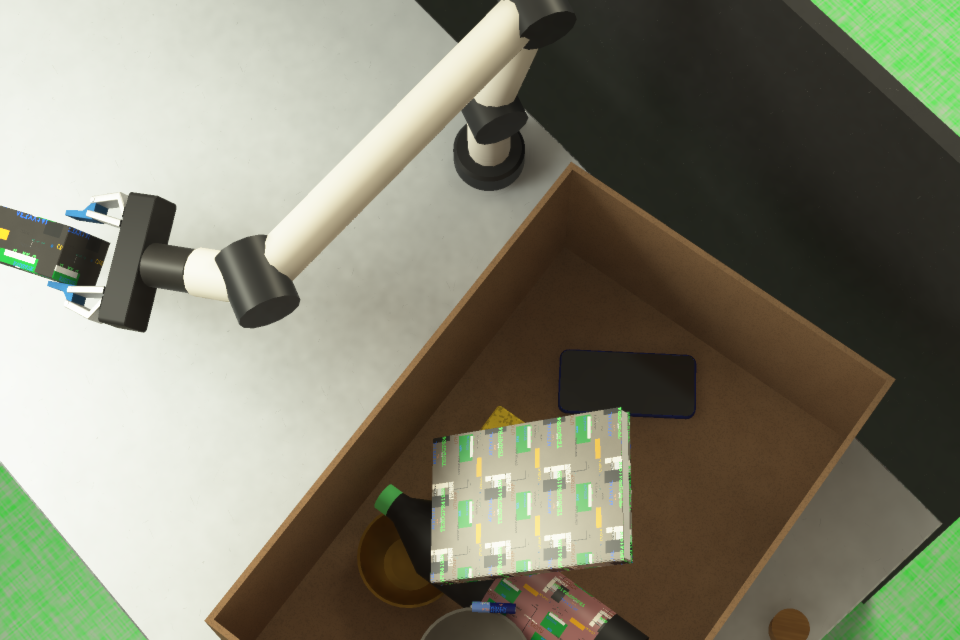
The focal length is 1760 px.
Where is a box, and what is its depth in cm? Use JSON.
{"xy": [50, 248], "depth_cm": 179.0}
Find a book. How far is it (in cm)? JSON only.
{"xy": [532, 498], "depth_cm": 172.2}
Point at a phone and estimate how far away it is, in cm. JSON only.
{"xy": [627, 383], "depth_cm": 197.5}
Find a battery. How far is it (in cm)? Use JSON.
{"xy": [494, 607], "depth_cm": 175.3}
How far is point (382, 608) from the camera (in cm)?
190.1
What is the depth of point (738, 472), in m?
1.95
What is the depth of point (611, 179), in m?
2.40
